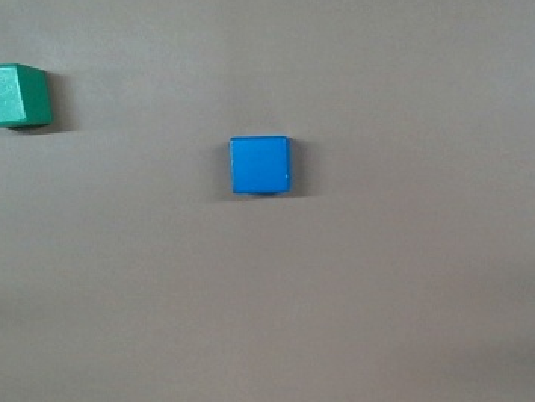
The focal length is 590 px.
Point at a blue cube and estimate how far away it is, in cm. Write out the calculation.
Position in the image: (262, 156)
Edge pixels: (231, 165), (289, 165)
Apparent size = 289 - 231 = 58 px
Actual size ≈ 5.0 cm
Distance from the camera = focal length · actual size / apparent size = 590 · 5.0 / 58 = 50.9 cm
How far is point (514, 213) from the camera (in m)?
0.56
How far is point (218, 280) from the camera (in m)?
0.58
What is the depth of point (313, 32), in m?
0.53
